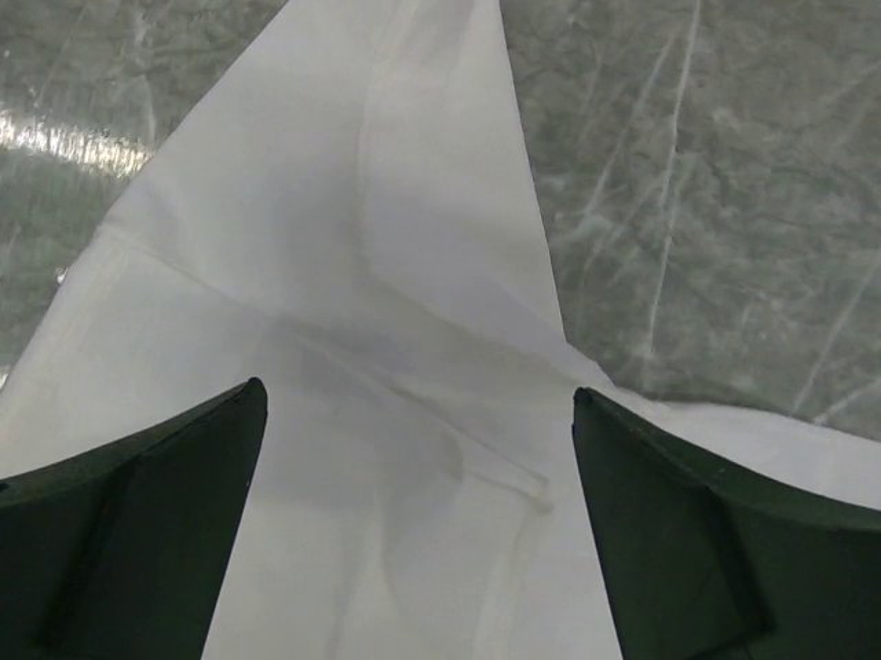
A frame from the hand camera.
Question: Relative to the TCP, is the white cloth at pixel 332,239 off to the right?
Answer: No.

Question: What advance is still needed to bring the fingertips level with the white cloth at pixel 332,239?
Answer: 3.3 inches.

